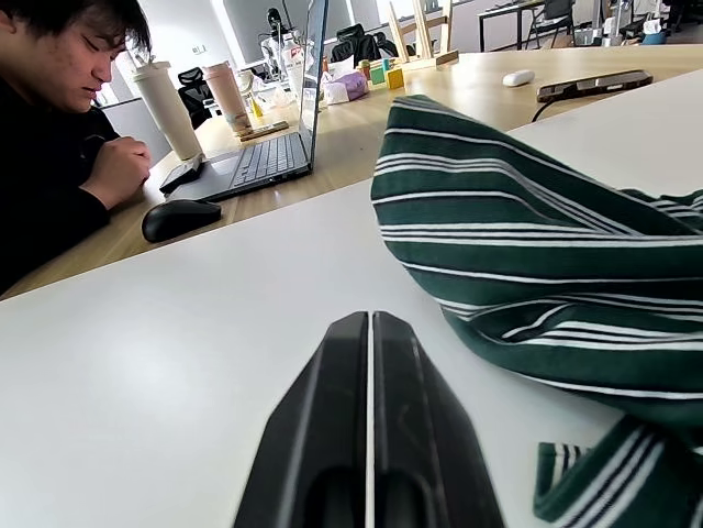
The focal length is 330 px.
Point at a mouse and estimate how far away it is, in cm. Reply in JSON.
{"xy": [171, 219], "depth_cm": 41.5}
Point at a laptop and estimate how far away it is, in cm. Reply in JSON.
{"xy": [253, 173], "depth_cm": 53.6}
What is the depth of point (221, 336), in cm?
23.3
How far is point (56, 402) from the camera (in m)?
0.220
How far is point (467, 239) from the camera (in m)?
0.161
